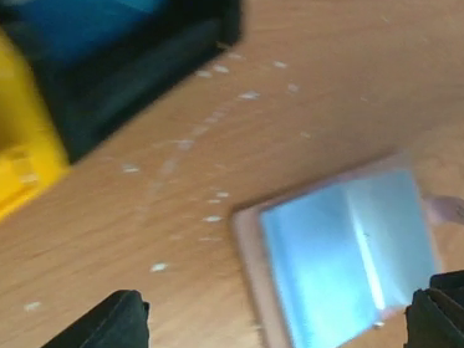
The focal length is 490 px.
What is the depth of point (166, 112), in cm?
27.8
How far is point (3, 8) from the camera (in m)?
0.165
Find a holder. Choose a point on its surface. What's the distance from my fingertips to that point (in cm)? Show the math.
Where the fingertips would meet: at (275, 319), depth ≈ 9.5 cm
Holder: at (337, 262), depth ≈ 31.2 cm
Forward = object depth − fingertip depth = 31.2 − 9.5 = 21.7 cm
Right of the fingertips ≈ 4.3 cm
Down from the fingertips ≈ 4.3 cm
Distance = √(forward² + right² + down²) = √(21.7² + 4.3² + 4.3²) = 22.5 cm
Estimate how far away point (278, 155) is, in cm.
31.4
